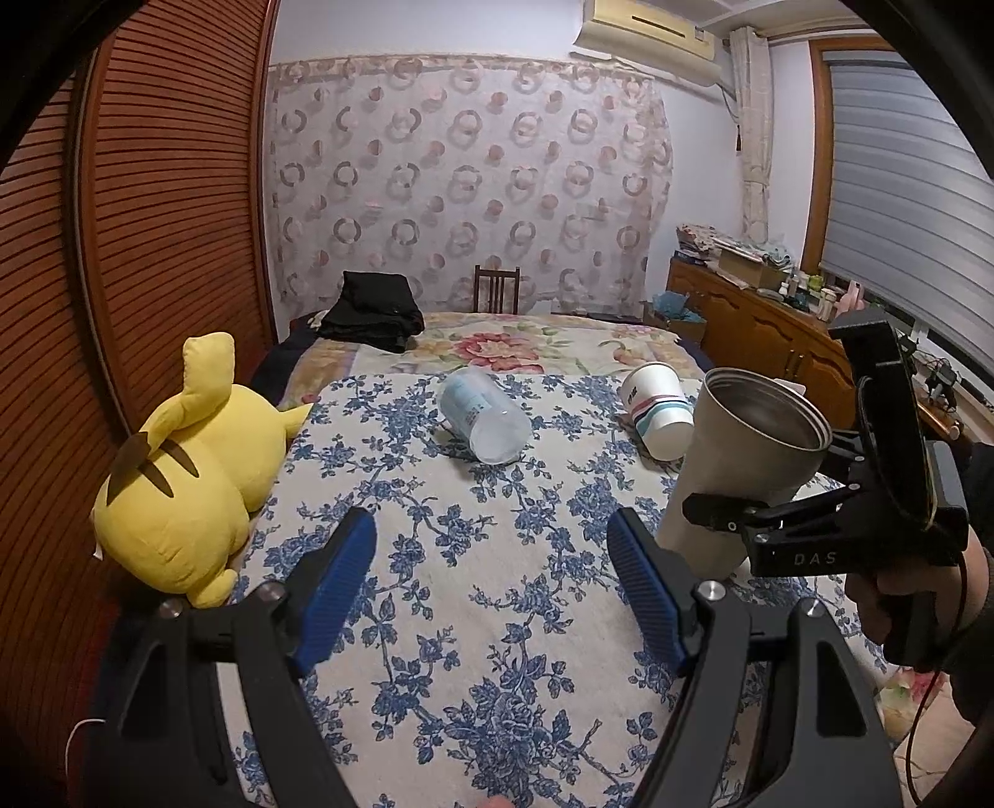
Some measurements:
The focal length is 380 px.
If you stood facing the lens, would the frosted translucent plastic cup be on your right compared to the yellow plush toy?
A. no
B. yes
A
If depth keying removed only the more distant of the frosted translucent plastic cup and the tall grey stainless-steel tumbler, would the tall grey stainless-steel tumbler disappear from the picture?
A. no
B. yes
A
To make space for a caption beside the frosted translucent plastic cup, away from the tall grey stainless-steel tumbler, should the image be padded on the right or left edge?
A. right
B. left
B
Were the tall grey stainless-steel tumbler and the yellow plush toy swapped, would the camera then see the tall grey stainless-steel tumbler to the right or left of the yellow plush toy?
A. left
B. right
A
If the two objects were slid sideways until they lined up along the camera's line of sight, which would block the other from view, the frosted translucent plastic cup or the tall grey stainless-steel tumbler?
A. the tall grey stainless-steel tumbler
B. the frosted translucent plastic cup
A
